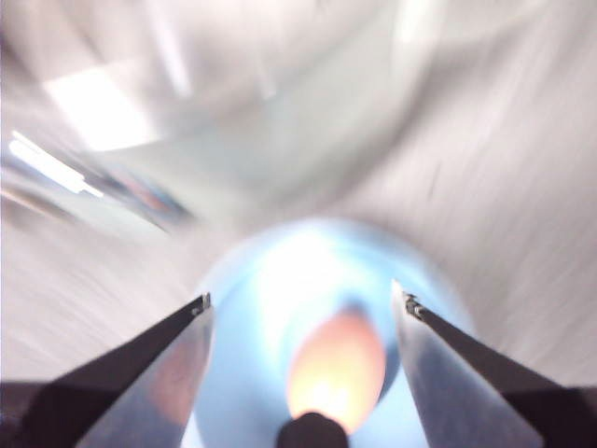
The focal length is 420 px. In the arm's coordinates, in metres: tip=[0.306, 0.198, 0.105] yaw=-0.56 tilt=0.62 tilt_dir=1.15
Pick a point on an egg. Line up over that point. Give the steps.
Egg: at (336, 369)
Where the gripper would land: (316, 310)
Offset right in the picture: about 0.008 m
Offset up in the picture: about -0.024 m
Picture right, in the arm's axes = (cos(yaw), sin(yaw)) = (cos(-0.56), sin(-0.56)) = (0.847, -0.531)
Picture up, in the arm's axes = (-sin(yaw), cos(yaw)) = (0.531, 0.847)
Move = offset right * picture right + offset up * picture up = 0.008 * (0.847, -0.531) + (-0.024) * (0.531, 0.847) = (-0.006, -0.025) m
New position = tip + move = (0.306, 0.198) + (-0.006, -0.025) = (0.300, 0.173) m
Length of the move = sqrt((-0.006)^2 + (-0.025)^2) = 0.026 m
Lined up before moving (within 0.02 m)? 0.026 >= 0.02, so no
